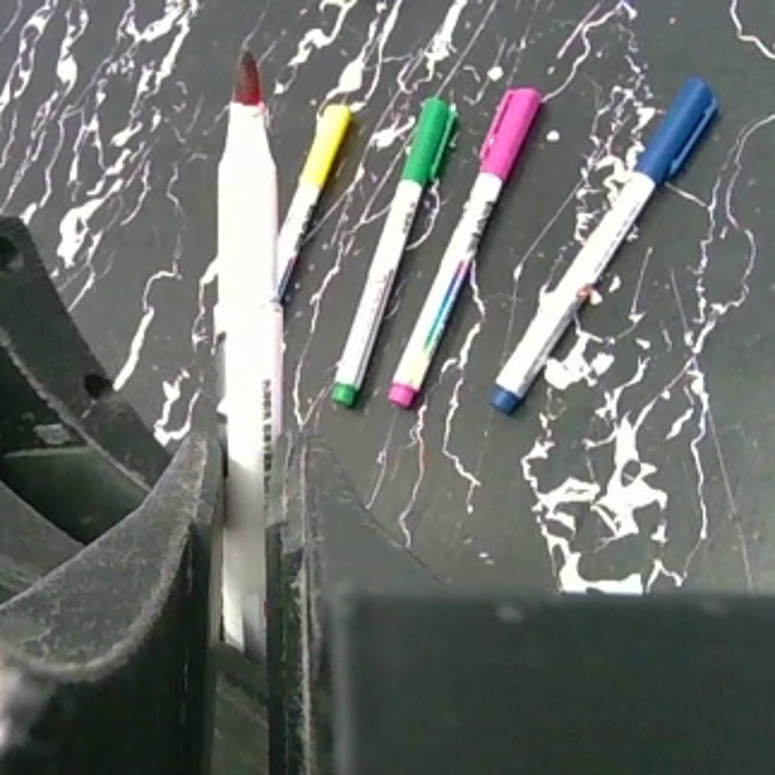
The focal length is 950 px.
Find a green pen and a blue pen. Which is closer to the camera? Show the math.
Green pen: pixel (437, 118), depth: about 40.7 cm
Blue pen: pixel (694, 109), depth: about 33.9 cm
Depths: 33.9 < 40.7
Answer: blue pen
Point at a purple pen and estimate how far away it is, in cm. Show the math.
Position in the image: (524, 101)
Opposite edges: (393, 404), (526, 90)
Span in pixels = sqrt((526 - 393)^2 + (404 - 90)^2) = 341 px
Actual span: about 13.9 cm
Depth = focal length * actual span / span in pixels = 950 * 13.9 / 341 = 38.7 cm
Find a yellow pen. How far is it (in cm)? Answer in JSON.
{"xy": [337, 118], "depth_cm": 44.2}
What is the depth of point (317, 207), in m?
0.440
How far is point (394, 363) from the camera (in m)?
0.382
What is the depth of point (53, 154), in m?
0.587
